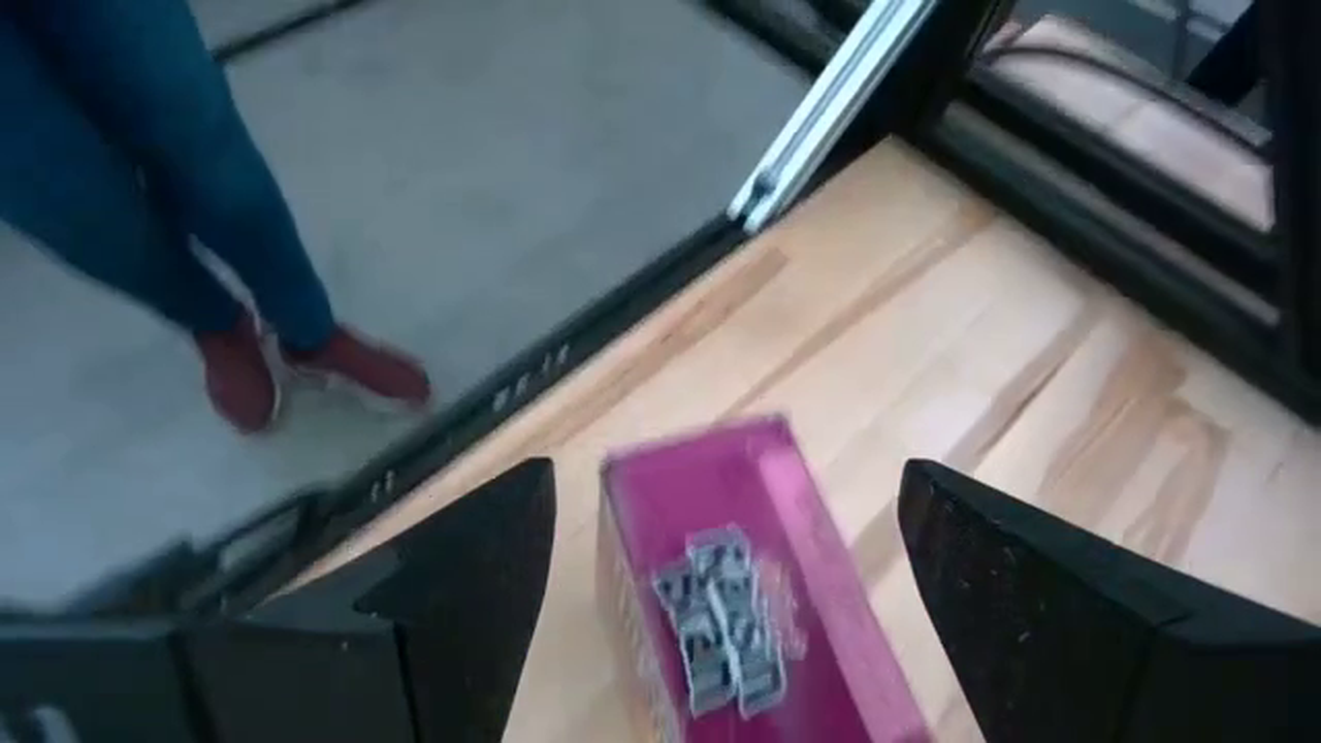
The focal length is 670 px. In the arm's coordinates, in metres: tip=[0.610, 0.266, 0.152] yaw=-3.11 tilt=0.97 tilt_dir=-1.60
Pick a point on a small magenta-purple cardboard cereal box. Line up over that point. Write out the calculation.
Small magenta-purple cardboard cereal box: at (748, 578)
Spot straight below the gripper: (719, 520)
Gap right in the picture ≈ 0.004 m
Gap up in the picture ≈ -0.011 m
Picture right, in the arm's axes = (cos(yaw), sin(yaw)) = (cos(-3.11), sin(-3.11)) = (-1.000, -0.032)
Picture up, in the arm's axes = (-sin(yaw), cos(yaw)) = (0.032, -1.000)
Move = gap right · picture right + gap up · picture up = 0.004 · (-1.000, -0.032) + (-0.011) · (0.032, -1.000) = (-0.004, 0.011) m
New position = tip + move = (0.610, 0.266) + (-0.004, 0.011) = (0.606, 0.277) m
Length of the move = √((-0.004)² + 0.011²) = 0.012 m
Already lined up (within 0.02 m)? 0.012 < 0.02, so yes
